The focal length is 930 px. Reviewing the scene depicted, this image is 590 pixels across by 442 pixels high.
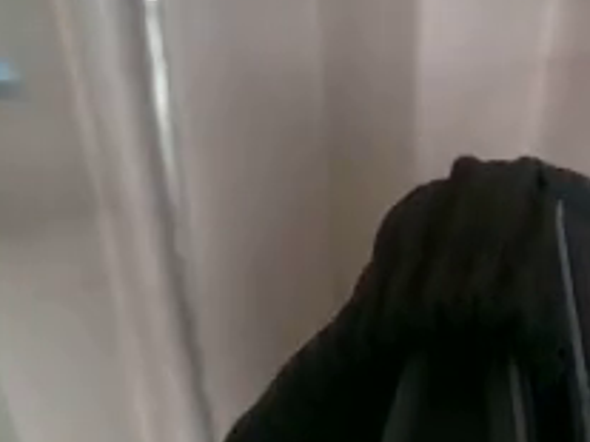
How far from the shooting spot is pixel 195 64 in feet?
2.300

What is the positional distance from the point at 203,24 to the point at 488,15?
0.200m

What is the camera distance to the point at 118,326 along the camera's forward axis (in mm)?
903

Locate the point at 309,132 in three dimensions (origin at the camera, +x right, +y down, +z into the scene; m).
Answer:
(0.013, -0.067, 0.725)

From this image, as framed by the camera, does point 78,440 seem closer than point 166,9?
No

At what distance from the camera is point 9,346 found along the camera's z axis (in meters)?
0.939

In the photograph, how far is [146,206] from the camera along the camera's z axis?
2.628 feet

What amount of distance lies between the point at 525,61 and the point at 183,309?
15.96 inches

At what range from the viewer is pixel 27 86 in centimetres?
73.2

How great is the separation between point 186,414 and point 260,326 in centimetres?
15.8

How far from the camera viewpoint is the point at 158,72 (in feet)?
2.320

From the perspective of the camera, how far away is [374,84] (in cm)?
68.6

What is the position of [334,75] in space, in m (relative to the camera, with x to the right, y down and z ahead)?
(0.031, -0.105, 0.686)

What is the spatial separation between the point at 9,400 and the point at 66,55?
43.2 centimetres

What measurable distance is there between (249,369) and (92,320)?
0.152 metres

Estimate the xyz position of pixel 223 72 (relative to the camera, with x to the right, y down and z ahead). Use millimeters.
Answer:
(-49, -107, 701)

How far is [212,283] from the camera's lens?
0.852 m

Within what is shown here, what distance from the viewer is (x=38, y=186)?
2.621 feet

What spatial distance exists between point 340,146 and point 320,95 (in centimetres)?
4.9
